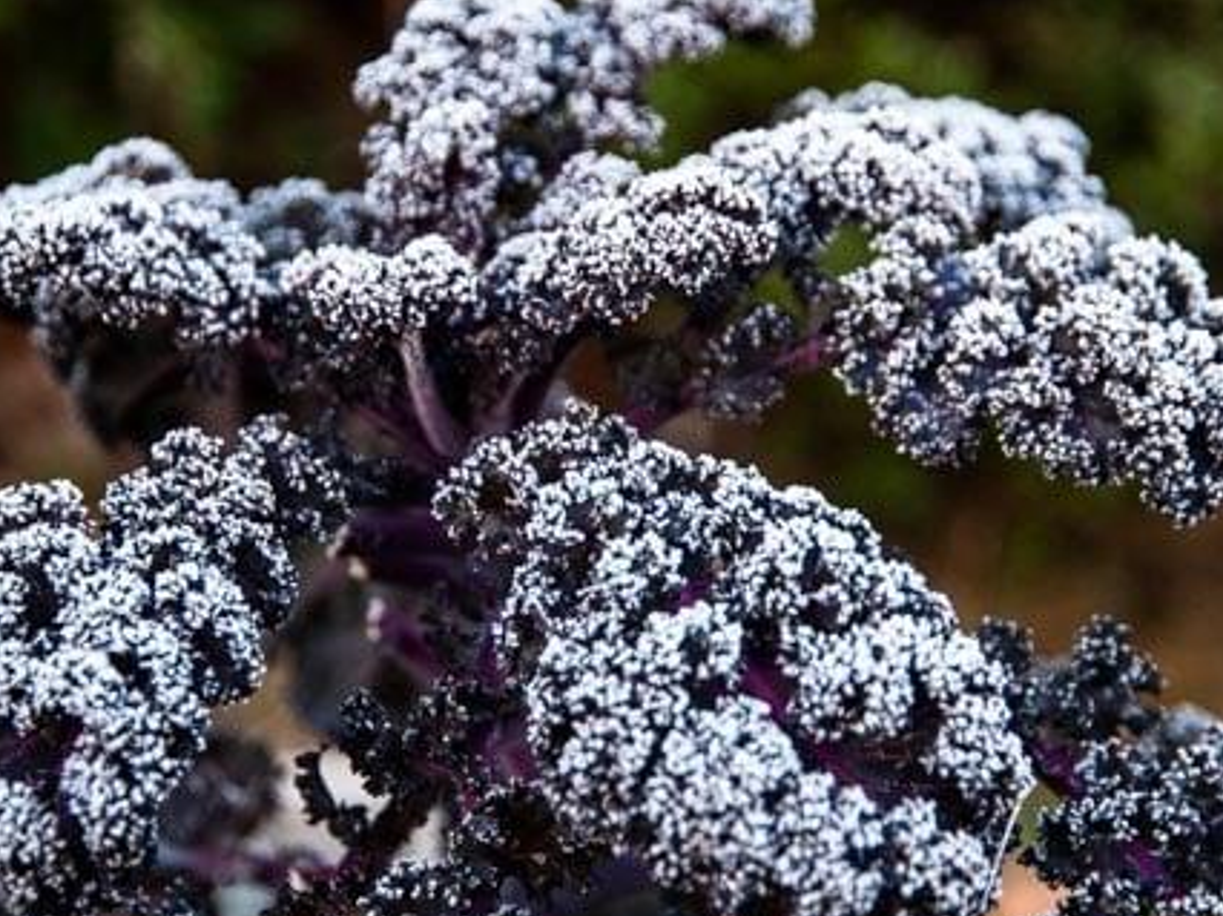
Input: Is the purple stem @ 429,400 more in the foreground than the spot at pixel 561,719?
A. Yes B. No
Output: B
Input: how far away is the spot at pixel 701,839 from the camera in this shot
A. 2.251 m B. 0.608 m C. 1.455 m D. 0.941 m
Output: B
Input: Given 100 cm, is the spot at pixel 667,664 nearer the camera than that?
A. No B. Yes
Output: B
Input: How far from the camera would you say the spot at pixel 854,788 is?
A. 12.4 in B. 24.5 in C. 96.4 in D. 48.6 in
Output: B
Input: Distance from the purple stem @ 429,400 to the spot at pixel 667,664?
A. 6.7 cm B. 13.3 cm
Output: B
